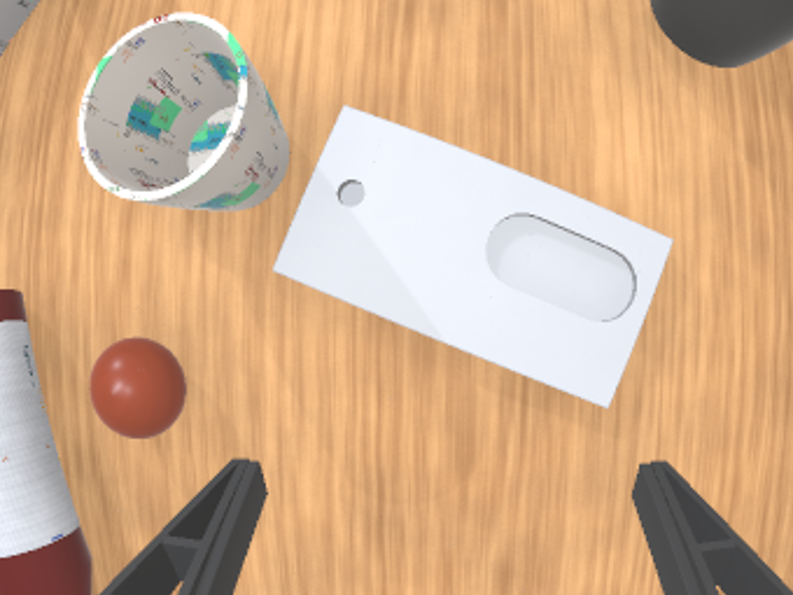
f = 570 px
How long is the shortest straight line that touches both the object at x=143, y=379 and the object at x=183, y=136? 57mm
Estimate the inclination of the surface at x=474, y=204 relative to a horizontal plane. 0°
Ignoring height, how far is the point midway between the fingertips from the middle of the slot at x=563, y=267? 67mm
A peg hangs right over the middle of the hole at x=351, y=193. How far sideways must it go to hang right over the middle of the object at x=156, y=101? 57mm
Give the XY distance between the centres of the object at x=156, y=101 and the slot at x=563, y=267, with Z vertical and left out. 146mm
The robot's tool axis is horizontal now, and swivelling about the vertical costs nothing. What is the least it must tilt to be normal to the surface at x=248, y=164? 5°
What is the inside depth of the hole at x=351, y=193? 6mm
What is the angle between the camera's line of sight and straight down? 6°
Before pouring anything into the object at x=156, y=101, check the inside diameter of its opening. 59mm
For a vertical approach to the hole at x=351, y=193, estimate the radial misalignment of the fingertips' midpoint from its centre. 90mm
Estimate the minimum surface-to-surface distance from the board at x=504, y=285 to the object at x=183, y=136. 13mm
